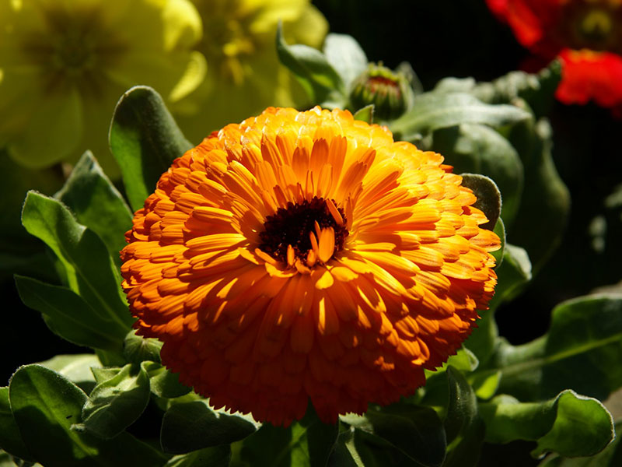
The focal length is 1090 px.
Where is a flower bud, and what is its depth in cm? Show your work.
Location: (383, 91)
Opposite edges: (351, 89), (414, 93)
Size in pixels = √((414 − 351)² + (93 − 89)²) = 63 px
Physical size ≈ 1.3 cm
Distance = focal length × physical size / size in pixels = 1090 × 1.3 / 63 = 22.5 cm
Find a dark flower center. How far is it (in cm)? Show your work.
Location: (300, 228)
Opposite edges: (261, 240), (344, 215)
Size in pixels = √((344 − 261)² + (240 − 215)²) = 87 px
Physical size ≈ 1.5 cm
Distance = focal length × physical size / size in pixels = 1090 × 1.5 / 87 = 18.8 cm
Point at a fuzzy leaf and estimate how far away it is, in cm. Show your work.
Location: (79, 258)
Opposite edges: (29, 191), (129, 328)
Size in pixels = √((129 − 29)² + (328 − 191)²) = 170 px
Physical size ≈ 3.4 cm
Distance = focal length × physical size / size in pixels = 1090 × 3.4 / 170 = 21.8 cm
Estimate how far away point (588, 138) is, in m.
0.313
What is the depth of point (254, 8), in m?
0.271
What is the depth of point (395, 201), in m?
0.186
